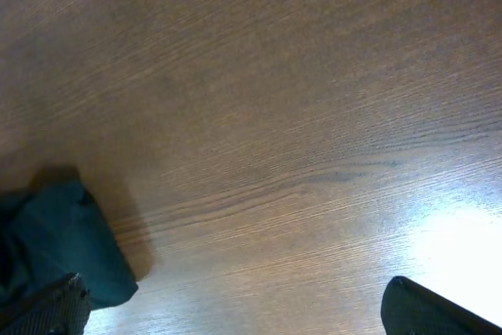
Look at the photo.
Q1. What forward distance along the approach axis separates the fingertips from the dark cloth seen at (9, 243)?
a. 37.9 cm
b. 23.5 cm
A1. b

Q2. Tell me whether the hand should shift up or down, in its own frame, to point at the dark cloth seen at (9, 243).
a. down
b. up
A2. a

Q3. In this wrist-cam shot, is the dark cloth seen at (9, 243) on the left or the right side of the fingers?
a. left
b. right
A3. a

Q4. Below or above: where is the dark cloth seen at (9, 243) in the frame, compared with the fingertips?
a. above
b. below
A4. a

